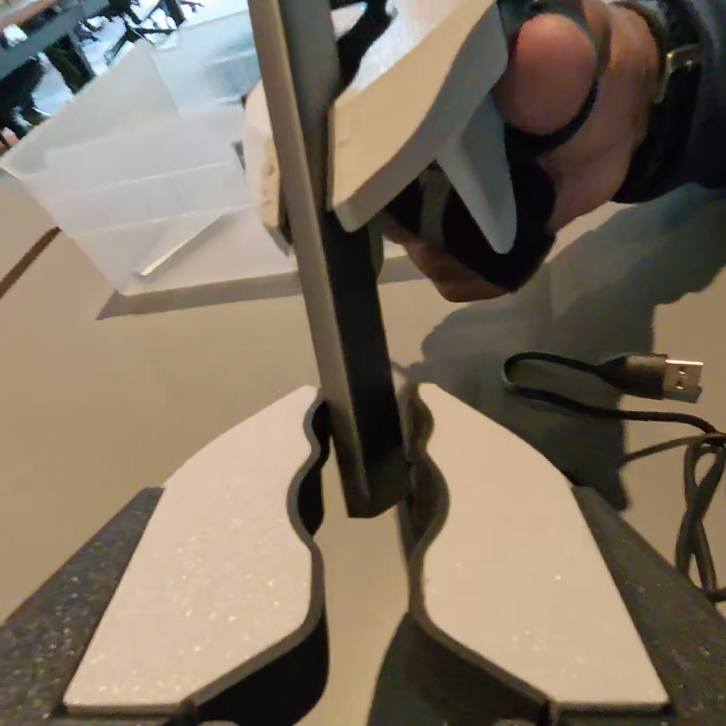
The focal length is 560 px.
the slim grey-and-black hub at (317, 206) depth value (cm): 11.2
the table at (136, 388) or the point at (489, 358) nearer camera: point at (489, 358)
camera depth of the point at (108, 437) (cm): 30.2
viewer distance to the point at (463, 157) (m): 0.134
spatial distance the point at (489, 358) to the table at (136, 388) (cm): 20.2
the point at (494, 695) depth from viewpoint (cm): 6.0
